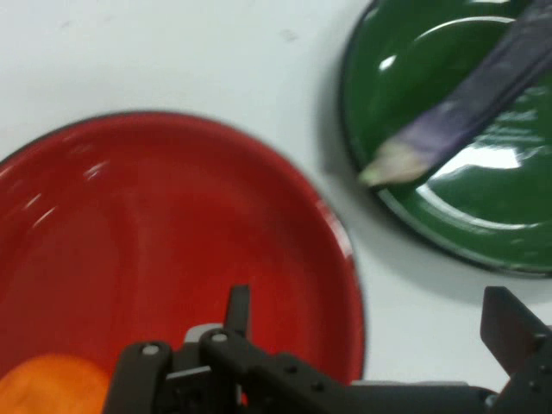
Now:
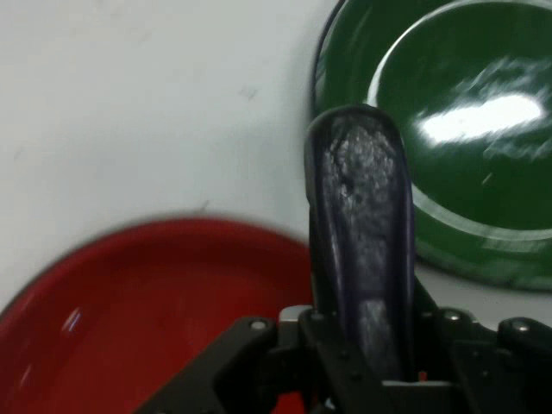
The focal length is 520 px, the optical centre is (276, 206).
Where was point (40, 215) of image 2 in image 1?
[67, 85]
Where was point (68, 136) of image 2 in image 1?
[112, 27]
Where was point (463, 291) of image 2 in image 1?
[416, 254]
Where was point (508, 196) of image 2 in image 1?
[475, 188]
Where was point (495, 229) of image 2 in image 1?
[457, 211]
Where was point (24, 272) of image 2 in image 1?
[39, 130]
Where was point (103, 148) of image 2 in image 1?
[141, 47]
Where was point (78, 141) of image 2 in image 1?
[120, 34]
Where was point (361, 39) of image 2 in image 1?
[394, 23]
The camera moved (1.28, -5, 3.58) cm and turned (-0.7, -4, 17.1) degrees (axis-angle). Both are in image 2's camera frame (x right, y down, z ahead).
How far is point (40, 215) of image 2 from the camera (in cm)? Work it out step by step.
Same point in image 1: (67, 85)
Lens distortion: small
Without the rotation = (67, 85) rotated by (0.7, 4, -17.1) degrees = (81, 142)
Disparity in y = 142 − 215 = -73 px
Pixels from centre = 142 − 206 = -64 px
Depth = (focal length × move down − pixels from centre × move ahead) ÷ disparity = (520 × (-5) − (-64) × 3.58) ÷ (-73) = (-2600 − (-229.12)) ÷ (-73) = -2370.88 ÷ (-73) = 32.5 cm
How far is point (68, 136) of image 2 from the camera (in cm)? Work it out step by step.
Same point in image 1: (112, 27)
Lens distortion: small
Without the rotation = (112, 27) rotated by (0.7, 4, -17.1) degrees = (105, 74)
Disparity in y = 74 − 136 = -62 px
Pixels from centre = 74 − 206 = -132 px
Depth = (focal length × move down − pixels from centre × move ahead) ÷ disparity = (520 × (-5) − (-132) × 3.58) ÷ (-62) = (-2600 − (-472.56)) ÷ (-62) = -2127.44 ÷ (-62) = 34.3 cm
